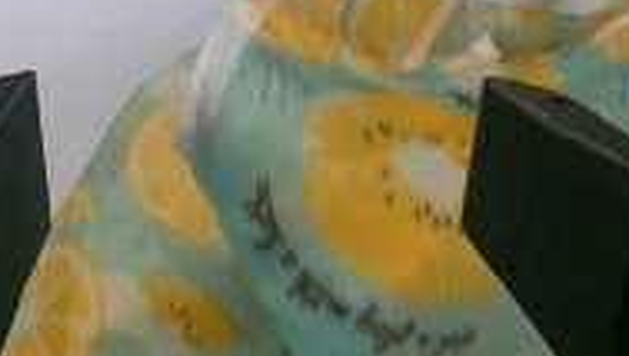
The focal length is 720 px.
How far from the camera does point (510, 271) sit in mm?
103

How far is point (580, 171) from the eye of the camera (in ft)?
0.294

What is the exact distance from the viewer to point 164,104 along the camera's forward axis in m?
0.242

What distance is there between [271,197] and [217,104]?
0.021 meters

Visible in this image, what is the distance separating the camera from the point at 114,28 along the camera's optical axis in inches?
11.37

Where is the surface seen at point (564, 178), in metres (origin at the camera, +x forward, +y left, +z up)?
(0.093, -0.030, 0.000)

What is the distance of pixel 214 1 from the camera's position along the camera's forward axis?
306 mm

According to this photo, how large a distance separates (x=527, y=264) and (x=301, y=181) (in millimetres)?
48

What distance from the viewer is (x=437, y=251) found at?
140 millimetres

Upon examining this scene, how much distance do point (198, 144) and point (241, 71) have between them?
0.65 inches

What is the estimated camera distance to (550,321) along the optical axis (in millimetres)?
95

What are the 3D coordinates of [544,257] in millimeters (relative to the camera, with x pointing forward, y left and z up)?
(96, -28, -10)

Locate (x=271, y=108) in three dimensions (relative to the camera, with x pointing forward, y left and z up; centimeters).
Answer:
(13.9, 0.9, 1.4)

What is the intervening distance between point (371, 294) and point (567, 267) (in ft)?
0.157

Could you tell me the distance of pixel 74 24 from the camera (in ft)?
0.937

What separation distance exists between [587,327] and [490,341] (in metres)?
0.055

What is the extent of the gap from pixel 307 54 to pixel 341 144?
23 mm

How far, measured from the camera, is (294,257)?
13.4cm
